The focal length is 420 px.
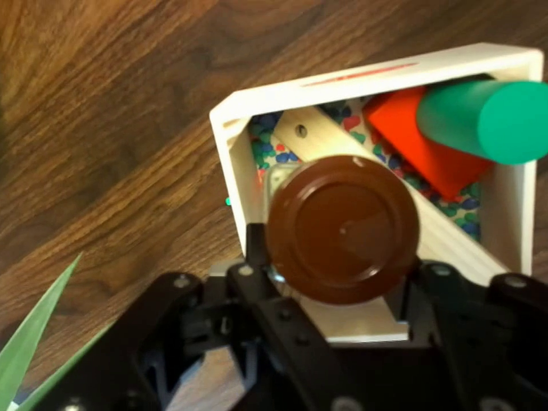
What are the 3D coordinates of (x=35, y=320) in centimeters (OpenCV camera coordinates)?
(-11.0, 5.3, 18.5)

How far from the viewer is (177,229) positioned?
281mm

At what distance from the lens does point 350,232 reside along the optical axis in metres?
0.129

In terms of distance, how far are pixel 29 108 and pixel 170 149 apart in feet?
0.311

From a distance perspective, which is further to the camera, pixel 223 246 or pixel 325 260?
pixel 223 246

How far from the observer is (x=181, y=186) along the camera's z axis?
0.268m

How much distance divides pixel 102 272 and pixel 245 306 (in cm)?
23.3

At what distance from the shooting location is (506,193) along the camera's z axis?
0.207 metres

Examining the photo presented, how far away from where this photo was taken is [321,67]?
0.233 metres

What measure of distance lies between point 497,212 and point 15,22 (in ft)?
0.945

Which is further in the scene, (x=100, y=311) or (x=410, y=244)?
(x=100, y=311)

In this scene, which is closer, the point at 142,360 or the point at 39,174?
the point at 142,360

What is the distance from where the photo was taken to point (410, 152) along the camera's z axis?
21.5cm

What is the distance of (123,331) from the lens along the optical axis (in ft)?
0.310

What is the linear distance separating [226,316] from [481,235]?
18.4 centimetres

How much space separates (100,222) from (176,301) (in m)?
0.204

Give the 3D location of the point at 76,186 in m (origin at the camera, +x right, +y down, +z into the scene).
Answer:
(-0.135, -0.013, 0.276)

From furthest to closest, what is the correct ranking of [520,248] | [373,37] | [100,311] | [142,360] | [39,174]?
1. [100,311]
2. [39,174]
3. [373,37]
4. [520,248]
5. [142,360]

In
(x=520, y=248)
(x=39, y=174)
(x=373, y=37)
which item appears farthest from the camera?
(x=39, y=174)

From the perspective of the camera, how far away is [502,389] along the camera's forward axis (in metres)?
0.076

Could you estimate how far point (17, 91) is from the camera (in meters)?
0.253

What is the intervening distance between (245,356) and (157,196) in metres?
0.184

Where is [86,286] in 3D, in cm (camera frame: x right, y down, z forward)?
(-14.3, 6.2, 30.9)
